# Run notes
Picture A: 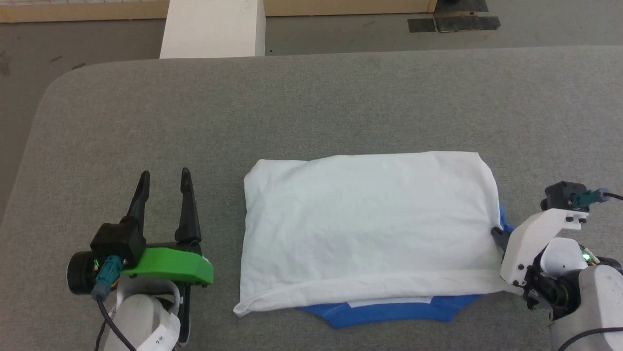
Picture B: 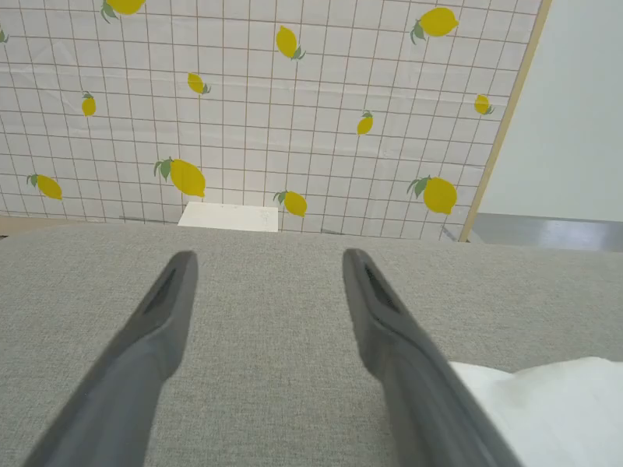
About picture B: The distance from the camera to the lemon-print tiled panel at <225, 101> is 78.1 centimetres.
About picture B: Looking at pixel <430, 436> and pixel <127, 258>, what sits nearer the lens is pixel <430, 436>.
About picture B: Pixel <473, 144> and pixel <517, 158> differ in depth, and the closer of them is pixel <473, 144>.
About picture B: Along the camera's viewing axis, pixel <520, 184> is 113.8 centimetres out.
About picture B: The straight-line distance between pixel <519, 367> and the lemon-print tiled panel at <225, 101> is 70.4 centimetres.
